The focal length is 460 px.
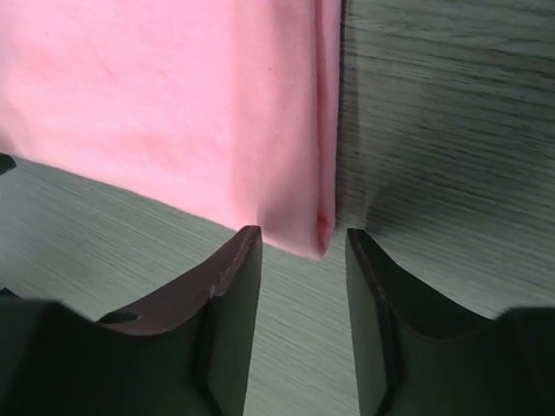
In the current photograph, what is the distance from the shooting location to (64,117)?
18.9 centimetres

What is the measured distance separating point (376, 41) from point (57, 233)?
257 mm

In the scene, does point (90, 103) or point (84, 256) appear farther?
point (84, 256)

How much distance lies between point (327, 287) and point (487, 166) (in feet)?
0.272

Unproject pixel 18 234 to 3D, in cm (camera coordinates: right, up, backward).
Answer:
(-18.9, -1.9, -34.7)

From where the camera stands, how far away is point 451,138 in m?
0.118

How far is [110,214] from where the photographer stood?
0.250 meters

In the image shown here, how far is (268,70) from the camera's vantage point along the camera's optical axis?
4.89 inches

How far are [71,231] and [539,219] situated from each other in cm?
26.1

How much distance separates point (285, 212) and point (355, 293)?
1.61 inches

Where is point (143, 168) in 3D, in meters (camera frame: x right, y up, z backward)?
(-0.050, 0.015, -0.176)

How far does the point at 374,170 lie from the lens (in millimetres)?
138

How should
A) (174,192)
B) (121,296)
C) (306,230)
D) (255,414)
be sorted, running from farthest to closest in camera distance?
(121,296) > (255,414) > (174,192) > (306,230)

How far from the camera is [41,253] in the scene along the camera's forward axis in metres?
0.338

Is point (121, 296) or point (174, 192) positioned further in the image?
point (121, 296)

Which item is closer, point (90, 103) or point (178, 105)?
point (178, 105)

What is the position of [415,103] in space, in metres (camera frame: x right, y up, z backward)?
(0.037, 0.028, -0.119)

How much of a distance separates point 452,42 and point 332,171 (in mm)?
52

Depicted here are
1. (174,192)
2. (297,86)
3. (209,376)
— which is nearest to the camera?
(209,376)

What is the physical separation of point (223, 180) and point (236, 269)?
0.191ft

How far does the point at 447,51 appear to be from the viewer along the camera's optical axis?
107 millimetres

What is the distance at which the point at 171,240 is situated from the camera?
227 mm

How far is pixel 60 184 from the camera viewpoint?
266 mm
